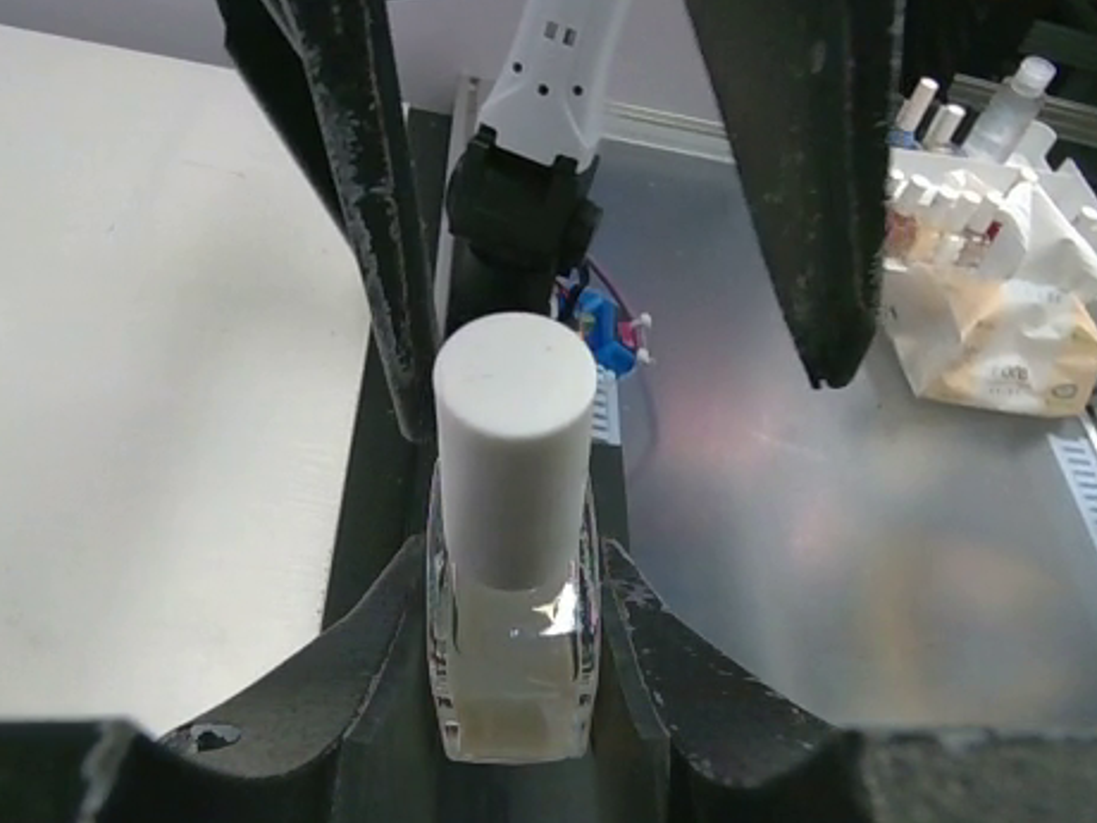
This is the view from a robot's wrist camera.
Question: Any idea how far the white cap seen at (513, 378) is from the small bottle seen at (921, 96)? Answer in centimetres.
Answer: 85.8 centimetres.

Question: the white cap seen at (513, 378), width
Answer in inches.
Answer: 0.6 inches.

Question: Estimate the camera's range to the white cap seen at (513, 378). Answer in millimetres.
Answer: 98 millimetres.

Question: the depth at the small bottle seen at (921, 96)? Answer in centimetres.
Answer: 82.0 centimetres.

